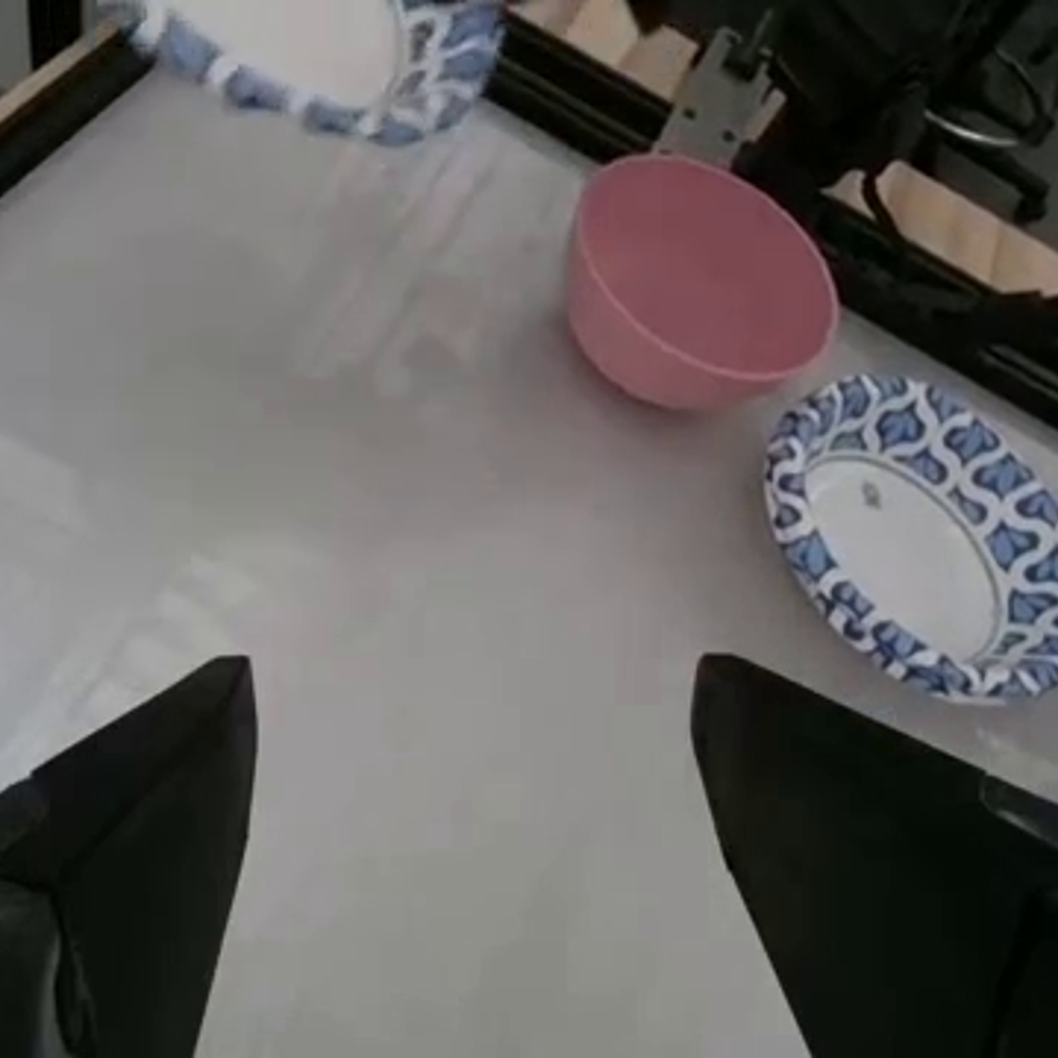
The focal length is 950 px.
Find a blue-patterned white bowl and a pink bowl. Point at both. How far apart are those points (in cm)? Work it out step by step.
Blue-patterned white bowl: at (924, 533), depth ≈ 52.3 cm
Pink bowl: at (703, 292), depth ≈ 54.0 cm
Gap across the image ≈ 18.1 cm
Depth gap = 54.0 - 52.3 = 1.7 cm
Total distance = √(gap across the image² + depth gap²) = √(18.1² + 1.7²) = 18.2 cm
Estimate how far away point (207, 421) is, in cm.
44.8
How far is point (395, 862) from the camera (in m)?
0.374
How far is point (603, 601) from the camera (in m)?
0.461
